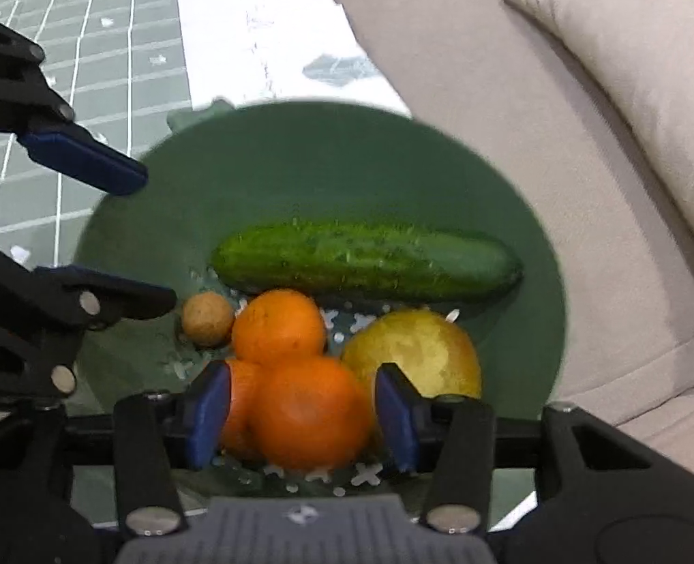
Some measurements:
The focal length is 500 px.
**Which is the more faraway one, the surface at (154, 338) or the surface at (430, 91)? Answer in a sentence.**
Out of the surface at (154, 338) and the surface at (430, 91), the one further from the camera is the surface at (430, 91).

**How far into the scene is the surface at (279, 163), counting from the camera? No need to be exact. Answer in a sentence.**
Measured from the camera, the surface at (279, 163) is 26 centimetres away.

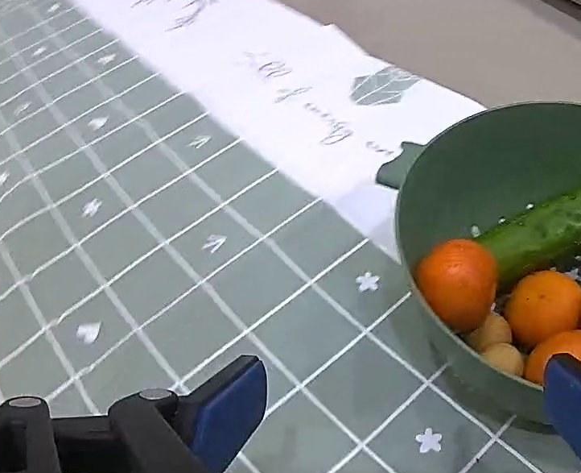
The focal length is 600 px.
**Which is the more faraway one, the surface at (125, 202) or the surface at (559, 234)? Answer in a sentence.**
Out of the surface at (125, 202) and the surface at (559, 234), the one further from the camera is the surface at (125, 202).

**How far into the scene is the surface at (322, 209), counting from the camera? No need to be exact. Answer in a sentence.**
Measured from the camera, the surface at (322, 209) is 40 centimetres away.

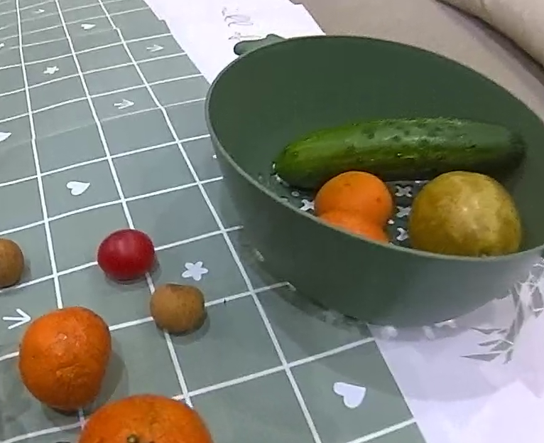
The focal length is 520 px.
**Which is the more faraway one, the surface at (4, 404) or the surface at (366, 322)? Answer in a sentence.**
Out of the surface at (4, 404) and the surface at (366, 322), the one further from the camera is the surface at (366, 322).

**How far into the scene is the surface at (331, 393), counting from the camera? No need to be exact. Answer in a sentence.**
Measured from the camera, the surface at (331, 393) is 24 centimetres away.

